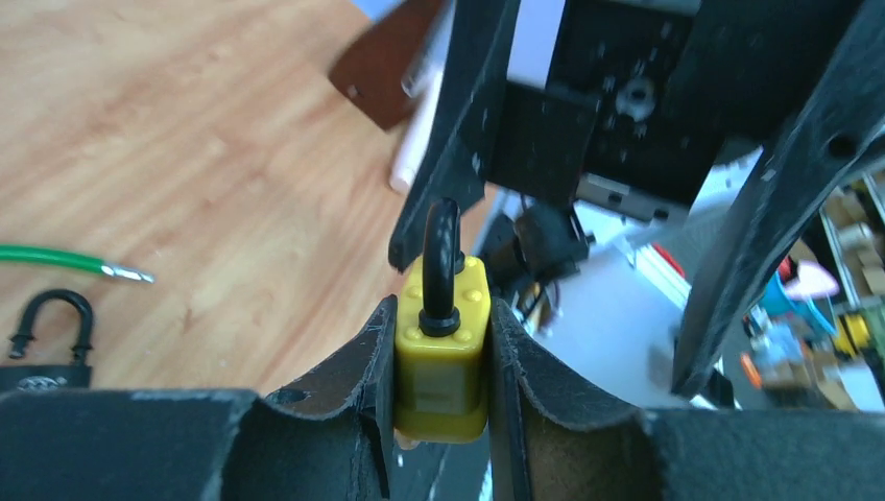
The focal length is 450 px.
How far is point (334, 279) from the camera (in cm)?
45.8
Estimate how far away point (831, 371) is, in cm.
296.3
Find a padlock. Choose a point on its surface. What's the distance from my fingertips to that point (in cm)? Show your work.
Where the fingertips would meet: pixel (446, 307), depth ≈ 14.9 cm
Padlock: pixel (441, 360), depth ≈ 11.1 cm
Ahead = object depth − fingertip depth = 11.1 − 14.9 = -3.8 cm
Right of the fingertips ≈ -0.1 cm
Down from the fingertips ≈ 0.9 cm
Distance = √(ahead² + right² + down²) = √((-3.8)² + (-0.1)² + 0.9²) = 3.9 cm
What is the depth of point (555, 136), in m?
0.18
